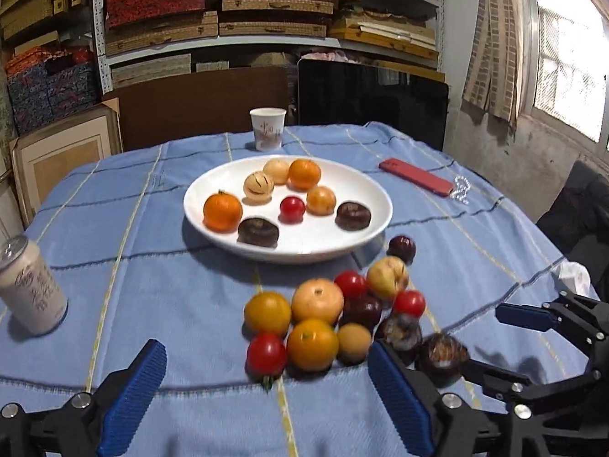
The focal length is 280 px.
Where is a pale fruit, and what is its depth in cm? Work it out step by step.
Location: (317, 298)
Endpoints: (292, 297), (343, 303)
Apparent size = sqrt((343 - 292)^2 + (303 - 297)^2) = 51 px
Real size ≈ 4.2 cm
Distance = focal length * real size / apparent size = 280 * 4.2 / 51 = 23.1 cm
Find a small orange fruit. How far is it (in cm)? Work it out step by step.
Location: (304, 172)
Endpoints: (288, 173), (321, 176)
Apparent size = sqrt((321 - 288)^2 + (176 - 173)^2) = 33 px
Real size ≈ 4.6 cm
Distance = focal length * real size / apparent size = 280 * 4.6 / 33 = 39.0 cm
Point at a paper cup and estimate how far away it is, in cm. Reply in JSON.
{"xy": [269, 121], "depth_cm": 48.6}
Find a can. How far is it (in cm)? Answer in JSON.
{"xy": [40, 306], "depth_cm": 20.0}
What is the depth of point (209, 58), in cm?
106.2
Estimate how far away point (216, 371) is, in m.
0.201
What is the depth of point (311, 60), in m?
1.017
